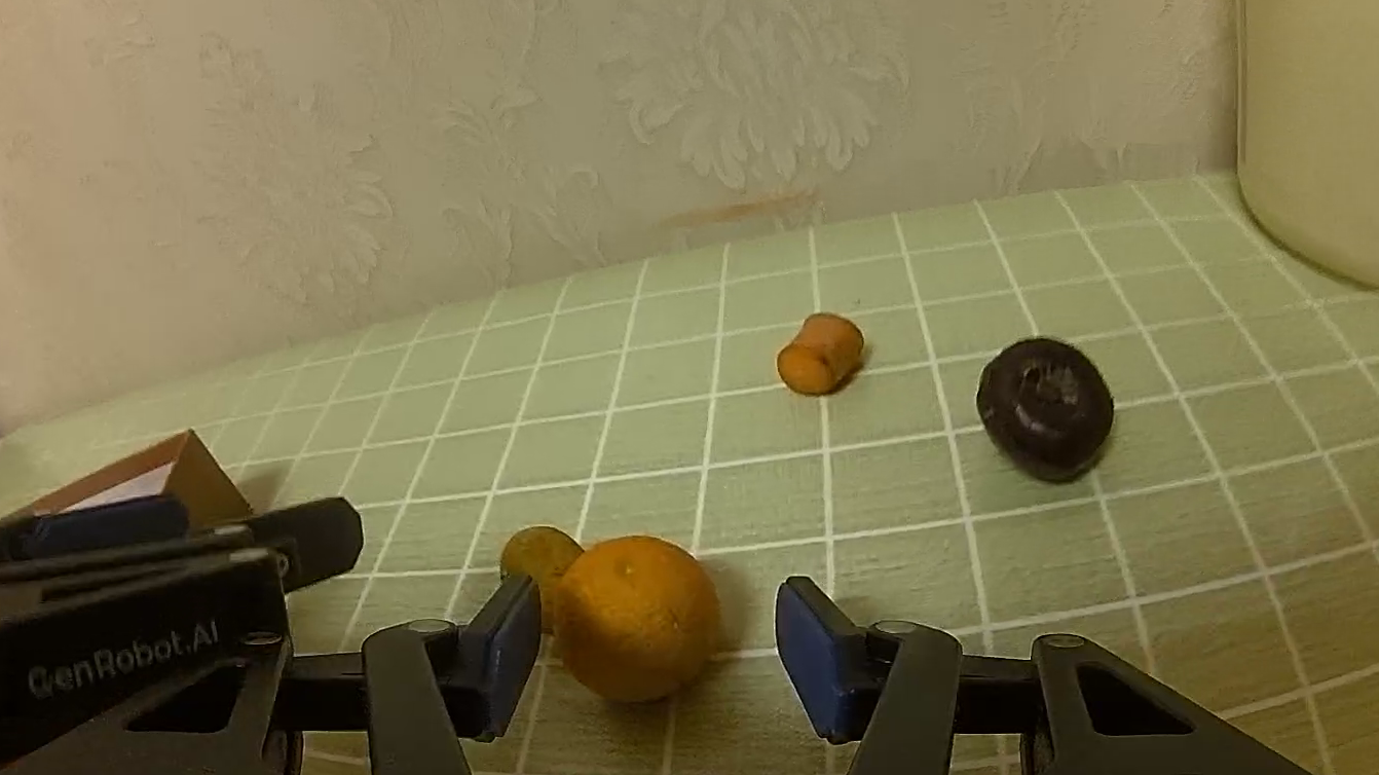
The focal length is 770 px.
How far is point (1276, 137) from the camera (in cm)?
20.6
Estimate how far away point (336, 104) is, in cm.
34.7
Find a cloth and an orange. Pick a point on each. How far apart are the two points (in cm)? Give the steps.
Cloth: pixel (1173, 624), depth: about 14.6 cm
Orange: pixel (639, 616), depth: about 16.4 cm
Difference across the image: about 12.5 cm
Depth difference = 16.4 - 14.6 = 1.8 cm
Straight-line distance = sqrt(difference across the image^2 + depth difference^2) = sqrt(12.5^2 + 1.8^2) = 12.6 cm
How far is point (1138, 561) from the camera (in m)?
0.163
